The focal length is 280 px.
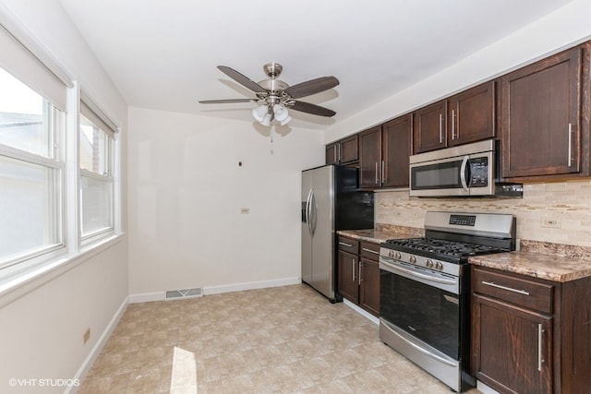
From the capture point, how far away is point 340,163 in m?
4.31

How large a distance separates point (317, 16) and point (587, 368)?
8.97ft

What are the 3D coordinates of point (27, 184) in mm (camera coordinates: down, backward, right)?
(-73, -1606, -1513)

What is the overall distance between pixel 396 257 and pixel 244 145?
2768 mm

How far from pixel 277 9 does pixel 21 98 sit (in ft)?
5.03

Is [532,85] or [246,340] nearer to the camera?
[532,85]

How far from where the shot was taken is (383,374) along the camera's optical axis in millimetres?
2244

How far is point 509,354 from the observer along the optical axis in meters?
1.81

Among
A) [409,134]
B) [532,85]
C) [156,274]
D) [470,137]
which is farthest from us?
[156,274]

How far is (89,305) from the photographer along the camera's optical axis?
228 centimetres

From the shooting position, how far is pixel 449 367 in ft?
6.80

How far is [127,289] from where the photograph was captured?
12.0 feet

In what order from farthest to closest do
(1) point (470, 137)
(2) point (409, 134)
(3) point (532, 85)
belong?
(2) point (409, 134)
(1) point (470, 137)
(3) point (532, 85)

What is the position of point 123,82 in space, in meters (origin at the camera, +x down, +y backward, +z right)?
(-1.19, -2.95, -1.79)

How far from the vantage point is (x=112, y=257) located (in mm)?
2973

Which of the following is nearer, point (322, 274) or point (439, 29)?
point (439, 29)

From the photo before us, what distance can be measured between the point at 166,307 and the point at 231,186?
71.0 inches

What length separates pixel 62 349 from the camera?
1814mm

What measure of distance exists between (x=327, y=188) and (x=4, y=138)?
3.07 meters

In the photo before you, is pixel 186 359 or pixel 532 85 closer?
pixel 532 85

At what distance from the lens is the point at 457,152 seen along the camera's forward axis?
8.00 feet

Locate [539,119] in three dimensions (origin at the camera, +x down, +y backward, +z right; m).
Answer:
(-0.52, -1.91, 1.64)

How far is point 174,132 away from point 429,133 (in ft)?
10.5
